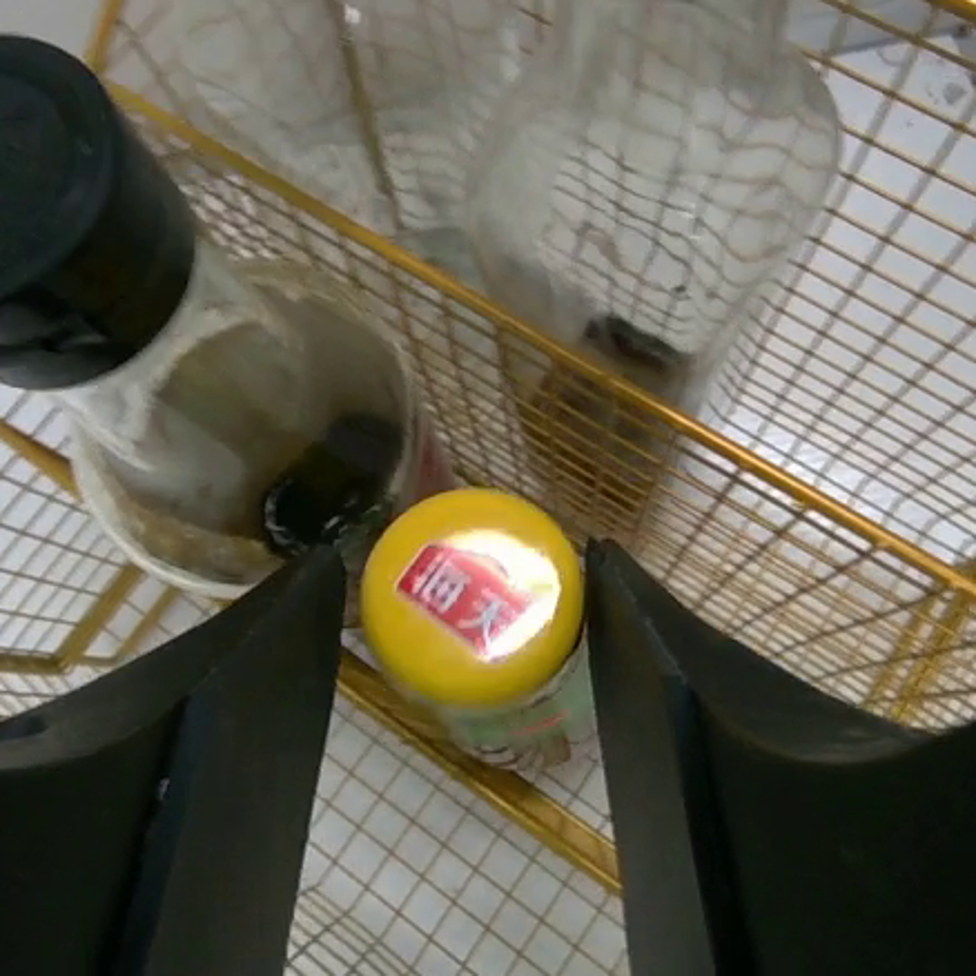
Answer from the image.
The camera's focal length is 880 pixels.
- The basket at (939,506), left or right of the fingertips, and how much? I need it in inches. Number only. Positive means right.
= 7.0
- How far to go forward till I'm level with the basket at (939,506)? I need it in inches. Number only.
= 4.7
